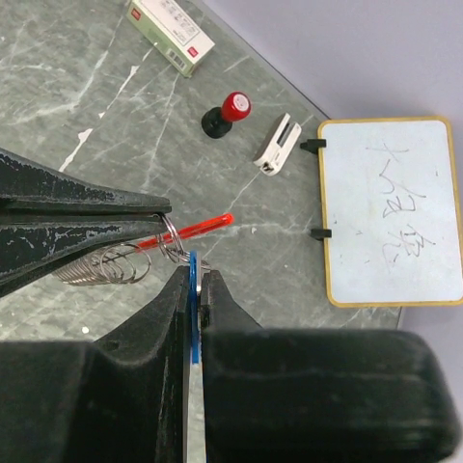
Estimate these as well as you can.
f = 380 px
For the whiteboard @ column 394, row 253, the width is 20.9 cm.
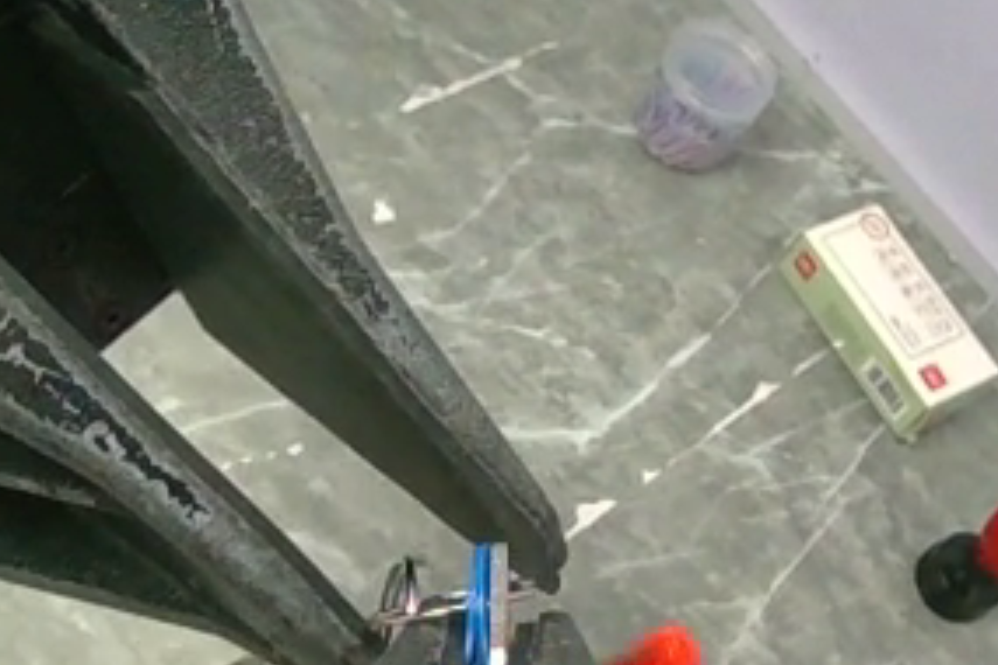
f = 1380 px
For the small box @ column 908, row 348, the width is 5.9 cm.
